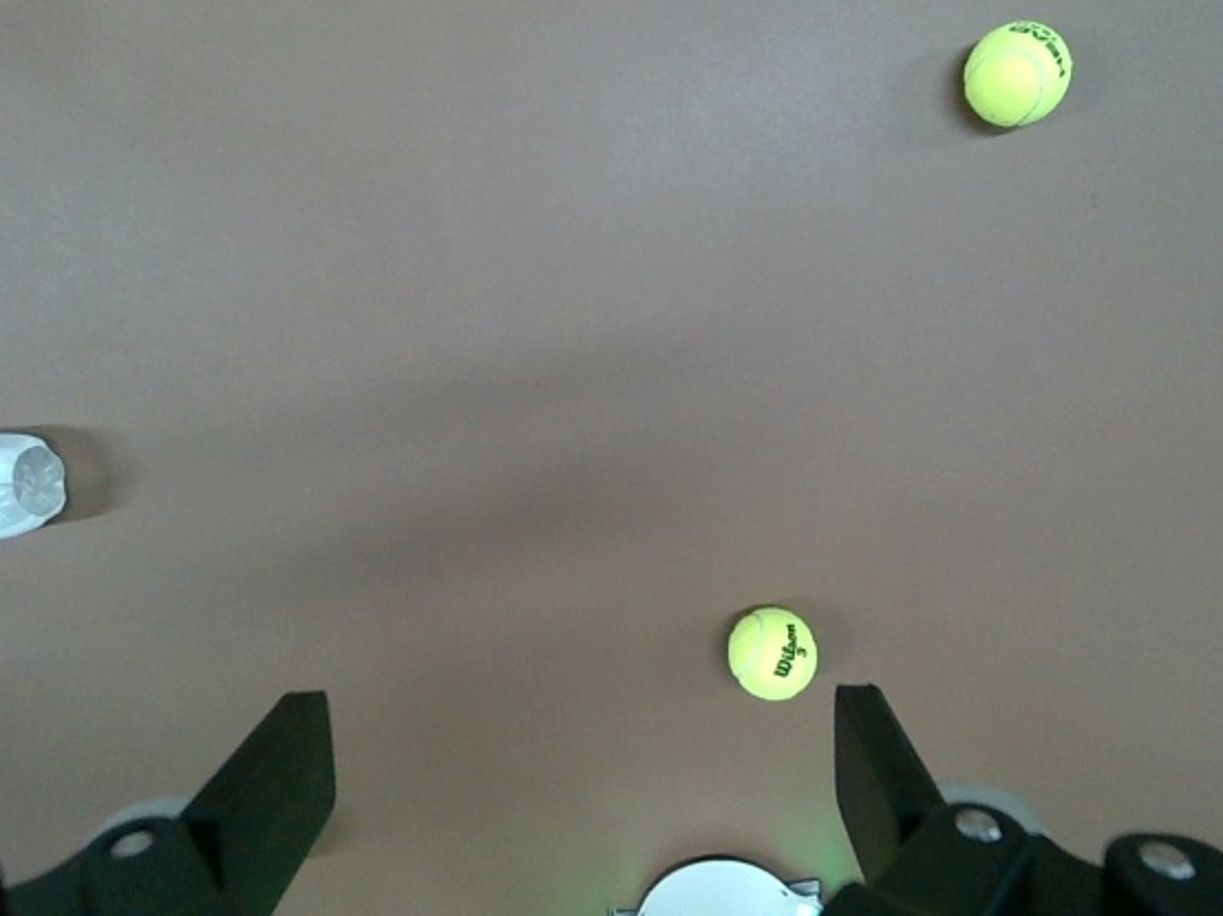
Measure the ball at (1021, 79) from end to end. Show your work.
Physical span ≈ 6.4 cm
Edges: (991, 34), (1045, 115)
Span in pixels = √((1045 − 991)² + (115 − 34)²) = 97 px
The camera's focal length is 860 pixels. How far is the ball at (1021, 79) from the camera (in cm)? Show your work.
Distance = focal length × physical span / span in pixels = 860 × 6.4 / 97 = 56.7 cm
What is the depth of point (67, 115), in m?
0.613
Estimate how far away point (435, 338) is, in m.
0.646
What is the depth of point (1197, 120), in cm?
60.6
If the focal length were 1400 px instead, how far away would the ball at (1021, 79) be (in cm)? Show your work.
Distance = focal length × physical span / span in pixels = 1400 × 6.4 / 97 = 92.4 cm
